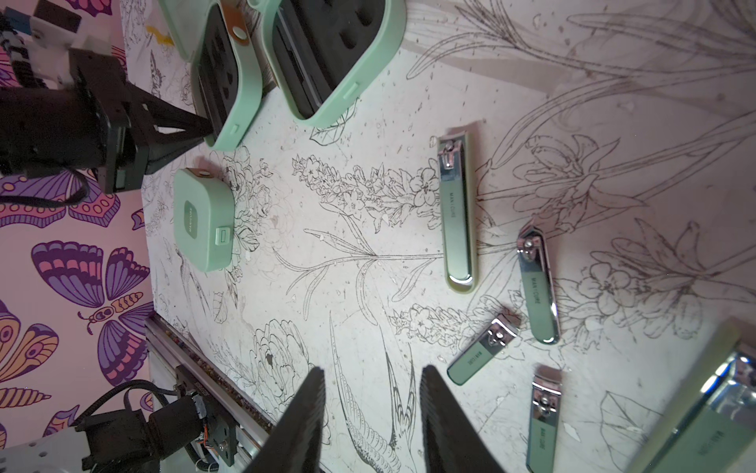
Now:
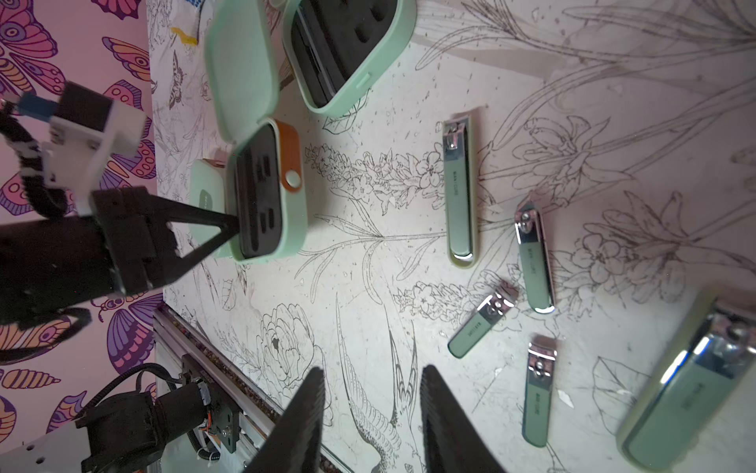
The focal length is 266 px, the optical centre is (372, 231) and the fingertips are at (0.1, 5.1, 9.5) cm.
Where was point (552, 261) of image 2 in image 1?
[556, 289]
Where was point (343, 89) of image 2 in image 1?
[329, 99]
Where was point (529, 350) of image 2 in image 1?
[533, 381]
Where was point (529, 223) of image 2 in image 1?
[532, 251]
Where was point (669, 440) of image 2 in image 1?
out of view
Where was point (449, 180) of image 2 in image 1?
[445, 201]
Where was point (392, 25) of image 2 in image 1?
[380, 30]
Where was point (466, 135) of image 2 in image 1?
[463, 152]
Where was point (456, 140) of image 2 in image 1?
[453, 159]
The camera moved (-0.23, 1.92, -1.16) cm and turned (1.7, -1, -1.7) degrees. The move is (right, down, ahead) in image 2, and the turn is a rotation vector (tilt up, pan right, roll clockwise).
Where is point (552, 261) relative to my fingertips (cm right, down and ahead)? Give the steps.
Match in image 1: (556, 289)
Lens distortion: small
With the camera's turn undone = (556, 289) rotated by (-1.7, 1, 1.7) degrees = (562, 304)
Disparity in y = 304 - 261 = 43 px
Pixels from centre = 304 - 231 = 73 px
Depth = (focal length * move down - pixels from centre * move ahead) / disparity = (266 * 1.92 - 73 * (-1.16)) / 43 = (510.72 - (-84.68)) / 43 = 595.4 / 43 = 13.8 cm
Right of the camera = (x - centre x) * depth / focal length = (552 - 372) * 13.8 / 266 = 9.3 cm
Down from the camera = (y - centre y) * depth / focal length = (261 - 231) * 13.8 / 266 = 1.6 cm
Offset = (right, down, depth) - fingertips = (9.3, 1.6, 13.8) - (0.1, 5.1, 9.5) = (9.2, -3.5, 4.3) cm
Between the fingers? no
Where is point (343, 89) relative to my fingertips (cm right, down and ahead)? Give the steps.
Match in image 1: (329, 99)
Lens distortion: small
With the camera's turn undone = (329, 99) rotated by (-1.7, 1, 1.7) degrees = (338, 108)
Disparity in y = 108 - 89 = 19 px
Pixels from centre = 108 - 231 = -123 px
Depth = (focal length * move down - pixels from centre * move ahead) / disparity = (266 * 1.92 - (-123) * (-1.16)) / 19 = (510.72 - 142.68) / 19 = 368.04 / 19 = 19.4 cm
Right of the camera ≈ -2.1 cm
Down from the camera ≈ -9.6 cm
Offset = (right, down, depth) - fingertips = (-2.1, -9.6, 19.4) - (0.1, 5.1, 9.5) = (-2.2, -14.7, 9.9) cm
Between the fingers? no
